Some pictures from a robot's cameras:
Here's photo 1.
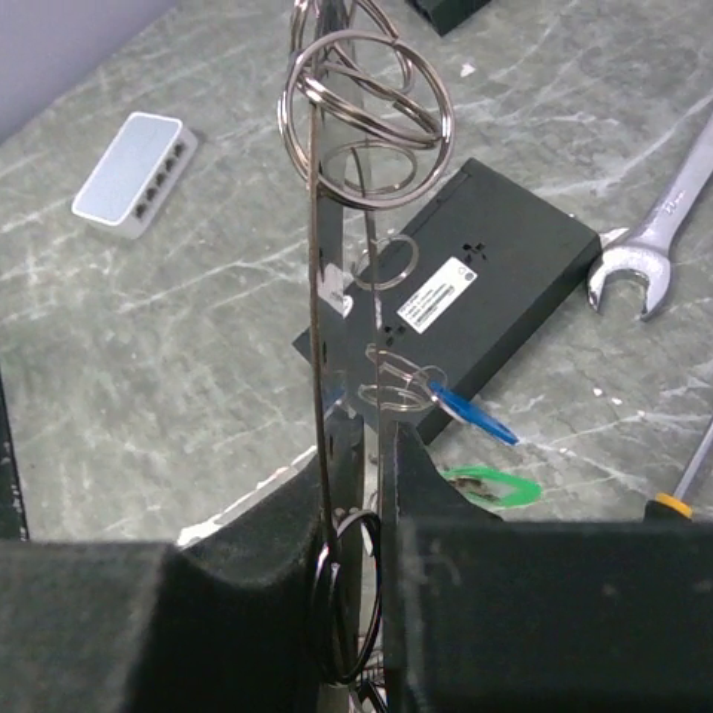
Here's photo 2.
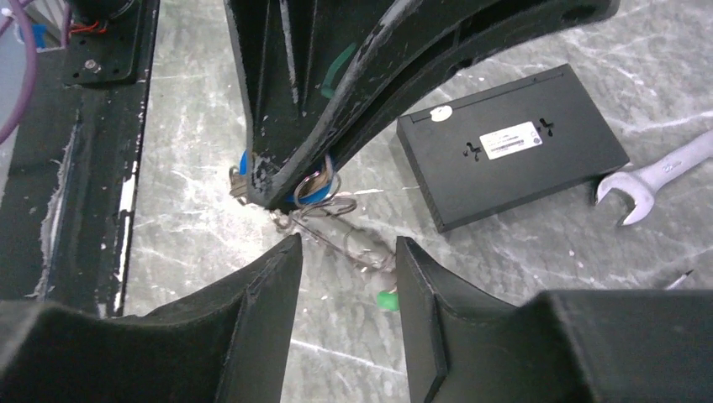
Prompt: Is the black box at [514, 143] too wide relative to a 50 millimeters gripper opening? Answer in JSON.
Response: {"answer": true}

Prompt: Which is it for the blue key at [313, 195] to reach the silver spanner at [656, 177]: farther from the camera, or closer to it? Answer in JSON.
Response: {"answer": "farther"}

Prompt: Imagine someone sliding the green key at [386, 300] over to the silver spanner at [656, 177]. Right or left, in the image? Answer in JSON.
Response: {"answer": "right"}

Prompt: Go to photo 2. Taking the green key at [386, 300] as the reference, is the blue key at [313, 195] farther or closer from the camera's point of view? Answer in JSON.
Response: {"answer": "closer"}

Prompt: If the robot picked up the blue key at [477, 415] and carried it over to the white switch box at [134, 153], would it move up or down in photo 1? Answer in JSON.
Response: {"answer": "up"}

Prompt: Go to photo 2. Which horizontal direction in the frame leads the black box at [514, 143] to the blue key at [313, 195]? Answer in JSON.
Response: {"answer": "left"}

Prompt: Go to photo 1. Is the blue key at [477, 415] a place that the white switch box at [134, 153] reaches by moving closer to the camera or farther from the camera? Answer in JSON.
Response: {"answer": "closer"}

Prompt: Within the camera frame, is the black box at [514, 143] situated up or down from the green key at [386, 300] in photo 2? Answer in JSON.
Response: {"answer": "up"}

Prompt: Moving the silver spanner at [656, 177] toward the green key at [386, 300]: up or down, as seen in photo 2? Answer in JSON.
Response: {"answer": "down"}

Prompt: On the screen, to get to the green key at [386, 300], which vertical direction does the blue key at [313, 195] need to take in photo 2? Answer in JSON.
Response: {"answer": "down"}

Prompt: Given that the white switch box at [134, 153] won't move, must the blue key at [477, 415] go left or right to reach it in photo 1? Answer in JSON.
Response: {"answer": "left"}

